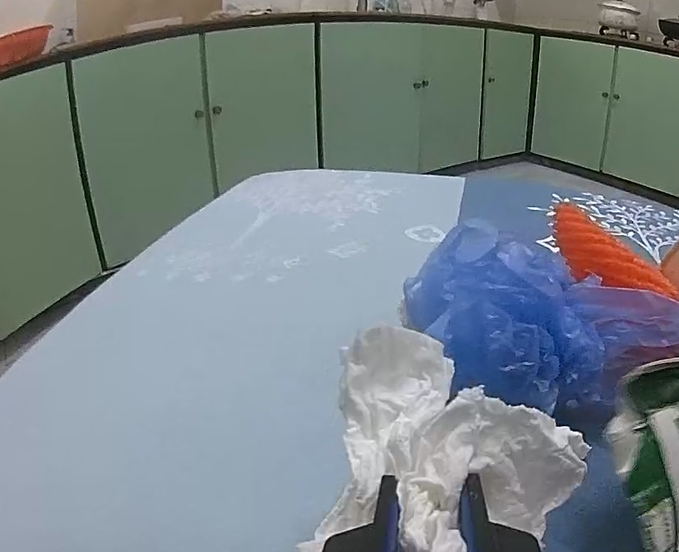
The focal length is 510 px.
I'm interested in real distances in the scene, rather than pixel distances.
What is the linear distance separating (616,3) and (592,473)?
2757 millimetres

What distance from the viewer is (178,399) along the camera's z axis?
0.25 m

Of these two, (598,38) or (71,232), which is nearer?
(71,232)

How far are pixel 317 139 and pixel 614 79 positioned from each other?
146.4 cm

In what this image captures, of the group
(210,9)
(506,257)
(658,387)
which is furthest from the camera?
(210,9)

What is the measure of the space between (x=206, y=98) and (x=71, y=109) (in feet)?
1.46

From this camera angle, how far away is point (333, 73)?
178.3cm

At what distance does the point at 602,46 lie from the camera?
204.4 centimetres

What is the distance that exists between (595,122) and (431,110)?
0.87m

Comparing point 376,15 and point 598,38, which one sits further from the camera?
point 598,38

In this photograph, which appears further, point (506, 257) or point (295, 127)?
point (295, 127)

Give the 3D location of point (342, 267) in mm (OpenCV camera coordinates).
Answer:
(2, -6, 364)

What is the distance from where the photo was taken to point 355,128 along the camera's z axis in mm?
1925

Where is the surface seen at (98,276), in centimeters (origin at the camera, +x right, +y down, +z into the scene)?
(-80.0, -2.5, 153.4)

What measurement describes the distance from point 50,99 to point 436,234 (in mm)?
1332

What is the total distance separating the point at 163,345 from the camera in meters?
0.29

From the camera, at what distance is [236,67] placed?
1.56 metres

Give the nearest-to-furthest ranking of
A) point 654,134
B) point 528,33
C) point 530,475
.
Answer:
point 530,475, point 654,134, point 528,33

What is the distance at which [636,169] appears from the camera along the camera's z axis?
2.12 meters

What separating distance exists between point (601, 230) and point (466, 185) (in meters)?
0.27

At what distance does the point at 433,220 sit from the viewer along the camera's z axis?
438mm

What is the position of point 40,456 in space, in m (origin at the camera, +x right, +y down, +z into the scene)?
(-0.157, 0.082, 0.213)

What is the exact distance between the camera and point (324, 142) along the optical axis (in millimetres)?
1875
